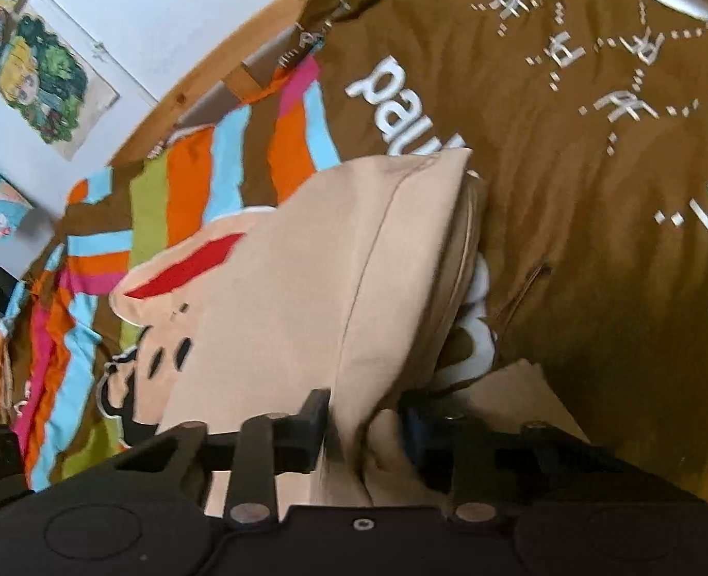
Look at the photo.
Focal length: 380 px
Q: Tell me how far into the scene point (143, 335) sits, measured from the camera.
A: 0.484 metres.
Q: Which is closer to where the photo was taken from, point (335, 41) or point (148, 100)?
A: Point (335, 41).
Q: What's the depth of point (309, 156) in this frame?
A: 0.415 metres.
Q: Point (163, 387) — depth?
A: 0.384 metres.
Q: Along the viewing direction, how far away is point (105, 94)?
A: 0.630 metres.
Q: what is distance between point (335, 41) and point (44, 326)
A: 0.692 metres.
